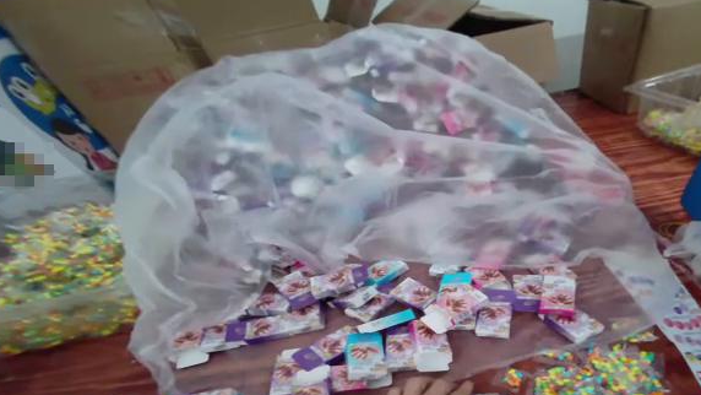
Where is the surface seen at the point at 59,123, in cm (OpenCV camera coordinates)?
(-51.3, -15.4, 98.2)

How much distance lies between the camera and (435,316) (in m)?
0.430

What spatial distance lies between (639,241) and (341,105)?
0.549 m

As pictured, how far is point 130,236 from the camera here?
1.784 ft

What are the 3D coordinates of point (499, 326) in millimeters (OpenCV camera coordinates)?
(170, 197, 406)

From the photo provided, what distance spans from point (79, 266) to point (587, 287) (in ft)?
2.684

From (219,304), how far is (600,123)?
3.032 ft

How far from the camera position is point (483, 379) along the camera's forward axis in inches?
14.20

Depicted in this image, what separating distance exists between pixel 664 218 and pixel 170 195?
2.334 feet

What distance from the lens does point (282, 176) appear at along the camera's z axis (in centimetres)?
67.1

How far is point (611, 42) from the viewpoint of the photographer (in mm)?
885

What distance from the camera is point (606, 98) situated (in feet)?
3.144

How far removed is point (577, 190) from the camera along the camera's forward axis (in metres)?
0.589

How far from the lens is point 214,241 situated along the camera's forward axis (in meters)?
0.624

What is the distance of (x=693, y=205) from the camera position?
483 mm

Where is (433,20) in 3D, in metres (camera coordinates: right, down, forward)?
(0.168, -0.422, 0.847)

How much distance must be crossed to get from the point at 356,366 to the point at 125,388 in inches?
12.82

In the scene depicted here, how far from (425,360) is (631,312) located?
27.1 cm
